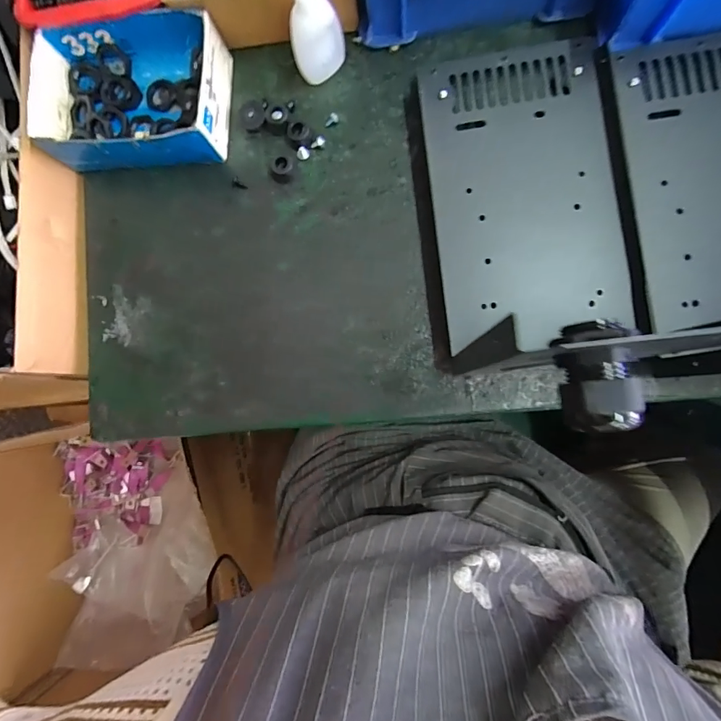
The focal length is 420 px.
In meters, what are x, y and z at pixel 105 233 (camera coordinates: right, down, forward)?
(-0.242, -0.121, 0.397)

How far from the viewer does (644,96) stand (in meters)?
0.34

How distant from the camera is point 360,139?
0.37 meters

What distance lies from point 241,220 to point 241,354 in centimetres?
12.3

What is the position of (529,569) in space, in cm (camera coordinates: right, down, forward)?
(11.2, 13.9, 27.7)

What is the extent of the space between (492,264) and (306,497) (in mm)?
313

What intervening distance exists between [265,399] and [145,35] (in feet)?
1.13

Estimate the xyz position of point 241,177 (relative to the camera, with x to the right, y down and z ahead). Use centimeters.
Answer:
(-11.0, -16.9, 38.5)

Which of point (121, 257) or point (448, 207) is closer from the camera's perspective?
point (448, 207)

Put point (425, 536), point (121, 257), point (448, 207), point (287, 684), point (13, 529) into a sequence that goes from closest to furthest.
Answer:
point (287, 684), point (425, 536), point (448, 207), point (121, 257), point (13, 529)

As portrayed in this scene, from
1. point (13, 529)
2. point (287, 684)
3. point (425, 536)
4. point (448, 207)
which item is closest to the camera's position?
point (287, 684)

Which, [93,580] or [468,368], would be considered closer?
[468,368]

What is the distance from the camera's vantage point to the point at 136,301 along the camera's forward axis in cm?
38.8

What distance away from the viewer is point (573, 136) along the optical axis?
0.34 m

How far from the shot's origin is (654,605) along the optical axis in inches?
16.85

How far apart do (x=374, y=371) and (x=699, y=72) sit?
353 mm

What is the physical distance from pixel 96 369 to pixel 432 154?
1.176ft

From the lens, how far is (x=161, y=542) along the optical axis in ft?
2.12

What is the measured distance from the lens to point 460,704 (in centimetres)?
18.8

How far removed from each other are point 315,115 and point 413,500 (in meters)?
0.37

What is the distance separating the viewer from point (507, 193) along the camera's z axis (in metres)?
0.35

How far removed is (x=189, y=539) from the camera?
23.94 inches
